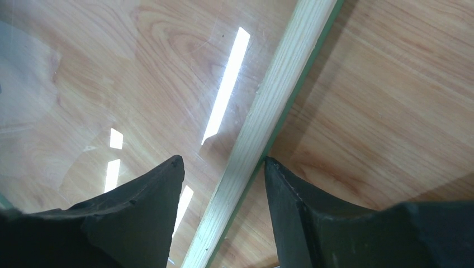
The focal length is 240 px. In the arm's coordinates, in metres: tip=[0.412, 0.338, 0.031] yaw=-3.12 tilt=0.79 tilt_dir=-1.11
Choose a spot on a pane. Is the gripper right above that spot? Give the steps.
Pane: pixel (121, 68)
Where the gripper would land: (226, 160)
Error right in the picture ~ -0.097 m
Error up in the picture ~ 0.062 m
Picture right, in the arm's axes = (cos(yaw), sin(yaw)) = (cos(-3.12), sin(-3.12)) = (-1.000, -0.022)
Picture up, in the arm's axes = (-sin(yaw), cos(yaw)) = (0.022, -1.000)
Move = error right * picture right + error up * picture up = -0.097 * (-1.000, -0.022) + 0.062 * (0.022, -1.000) = (0.098, -0.060) m
Goal = tip + move = (0.412, 0.338) + (0.098, -0.060) = (0.510, 0.278) m
Length of the move = sqrt(0.098**2 + (-0.060)**2) = 0.115 m
Lined up (within 0.02 m)? 0.115 >= 0.02, so no
